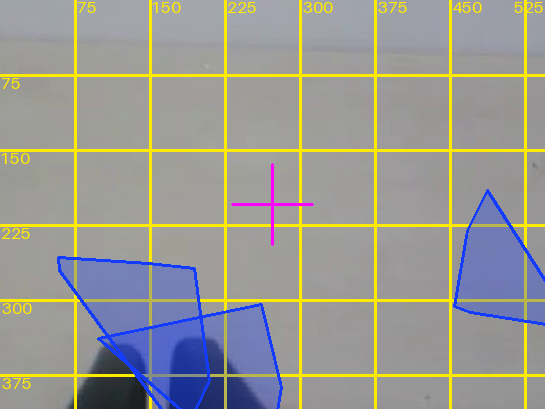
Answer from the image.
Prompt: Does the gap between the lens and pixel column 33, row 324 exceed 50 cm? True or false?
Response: False

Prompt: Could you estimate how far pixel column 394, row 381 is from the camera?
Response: 40.0 cm

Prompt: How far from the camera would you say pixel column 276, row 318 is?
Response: 42.4 cm

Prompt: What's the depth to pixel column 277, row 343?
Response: 41.0 cm

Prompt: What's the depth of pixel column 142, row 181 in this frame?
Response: 50.9 cm

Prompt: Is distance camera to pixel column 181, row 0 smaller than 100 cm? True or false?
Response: True

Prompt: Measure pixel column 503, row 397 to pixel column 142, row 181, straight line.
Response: 22.7 cm

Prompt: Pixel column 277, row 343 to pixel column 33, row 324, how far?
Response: 11.4 cm

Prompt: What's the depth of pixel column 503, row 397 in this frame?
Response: 40.1 cm

